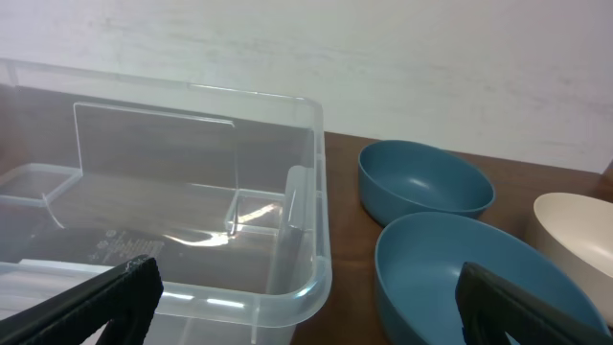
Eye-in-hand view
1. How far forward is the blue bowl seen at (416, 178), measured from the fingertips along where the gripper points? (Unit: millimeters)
Approx. 353 mm
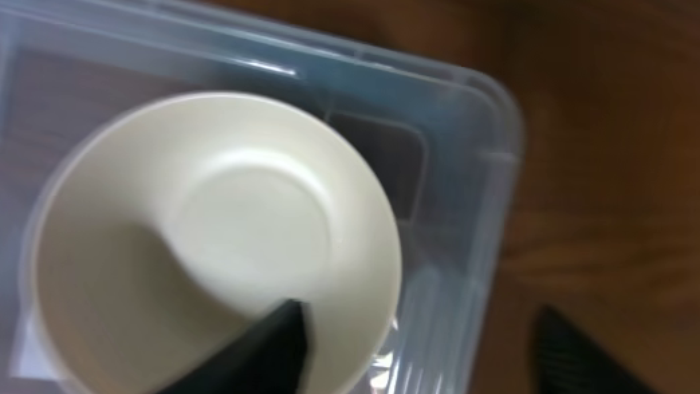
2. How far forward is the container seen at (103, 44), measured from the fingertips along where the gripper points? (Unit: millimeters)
Approx. 220 mm
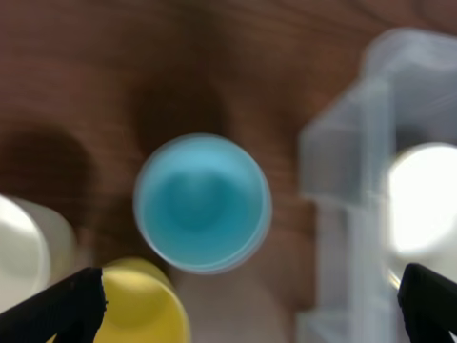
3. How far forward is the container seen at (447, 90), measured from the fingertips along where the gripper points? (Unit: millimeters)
Approx. 137 mm
